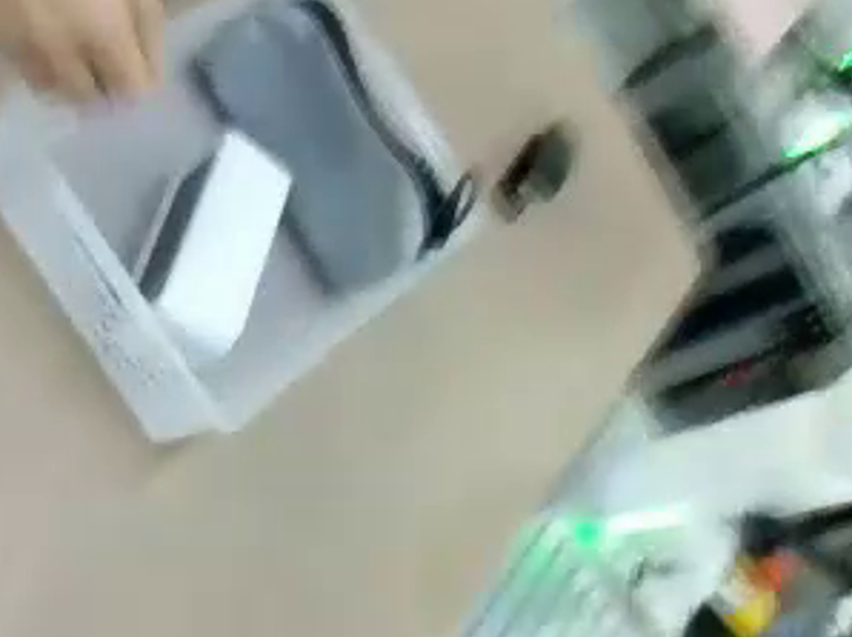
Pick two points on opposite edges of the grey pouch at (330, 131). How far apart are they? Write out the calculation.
True span ≈ 18.9 cm
Edges: (250, 11), (415, 258)
Span in the image = sqrt((415 - 250)^2 + (258 - 11)^2) = 297 px
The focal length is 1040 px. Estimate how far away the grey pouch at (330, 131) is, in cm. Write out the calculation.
Depth = focal length * true span / span in the image = 1040 * 18.9 / 297 = 66.2 cm
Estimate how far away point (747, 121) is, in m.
1.731
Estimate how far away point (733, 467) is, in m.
0.946
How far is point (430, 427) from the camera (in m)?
0.725
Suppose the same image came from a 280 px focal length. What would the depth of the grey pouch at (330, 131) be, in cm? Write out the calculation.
Depth = focal length * true span / span in the image = 280 * 18.9 / 297 = 17.8 cm
